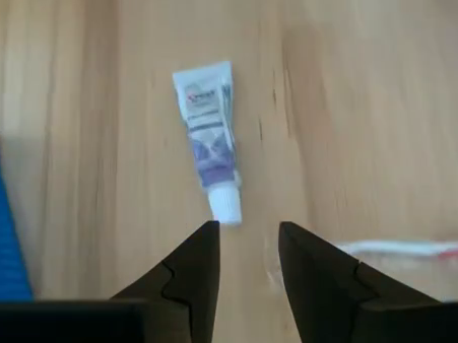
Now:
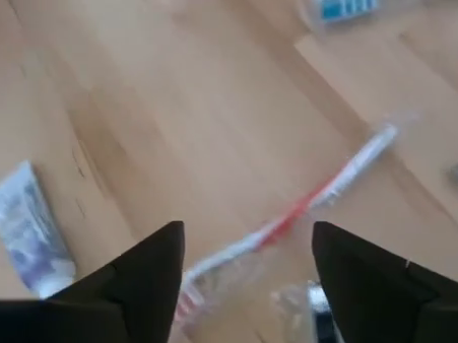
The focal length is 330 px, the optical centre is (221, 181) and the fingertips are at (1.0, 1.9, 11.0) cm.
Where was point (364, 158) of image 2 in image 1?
out of view
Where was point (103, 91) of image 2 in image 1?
[326, 30]
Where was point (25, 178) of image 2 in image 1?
[225, 77]
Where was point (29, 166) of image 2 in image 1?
[230, 68]
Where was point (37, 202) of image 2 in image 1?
[229, 105]
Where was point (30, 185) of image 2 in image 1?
[228, 86]
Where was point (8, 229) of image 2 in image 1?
[195, 118]
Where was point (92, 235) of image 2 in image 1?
[264, 162]
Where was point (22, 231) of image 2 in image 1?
[211, 127]
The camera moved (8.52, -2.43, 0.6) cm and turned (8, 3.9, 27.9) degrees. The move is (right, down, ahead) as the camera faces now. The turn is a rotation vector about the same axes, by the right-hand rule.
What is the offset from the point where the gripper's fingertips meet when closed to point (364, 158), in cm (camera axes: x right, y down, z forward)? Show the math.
Same point in image 1: out of view, so can't triangulate
Depth by eye ≈ 16.2 cm
Right of the camera = (x − centre x) × depth / focal length = (364 − 221) × 16.2 / 330 = 7.0 cm
Down from the camera = (y − centre y) × depth / focal length = (158 − 181) × 16.2 / 330 = -1.1 cm
Offset = (right, down, depth) − fingertips = (7.0, -1.1, 16.2) − (1.0, 1.9, 11.0) = (6.0, -3.0, 5.2) cm
Is that point where the fingertips would close? no
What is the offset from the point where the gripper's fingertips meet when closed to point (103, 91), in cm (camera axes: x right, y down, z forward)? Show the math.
Same point in image 1: (326, 30)
Lens distortion: small
With the camera's turn undone = (326, 30) rotated by (-8, -3.9, -27.9) degrees = (231, 59)
Parallax in x = 231 − 103 = 128 px
Pixels from centre = 231 − 221 = 10 px
Depth = (focal length × move right − pixels from centre × move ahead) / parallax = (330 × 8.52 − 10 × 0.6) / 128 = (2811.6 − 6) / 128 = 2805.6 / 128 = 21.9 cm
Right of the camera = (x − centre x) × depth / focal length = (103 − 221) × 21.9 / 330 = -7.8 cm
Down from the camera = (y − centre y) × depth / focal length = (91 − 181) × 21.9 / 330 = -6.0 cm
Offset = (right, down, depth) − fingertips = (-7.8, -6.0, 21.9) − (1.0, 1.9, 11.0) = (-8.8, -7.9, 10.9) cm
Is that point where the fingertips would close? no
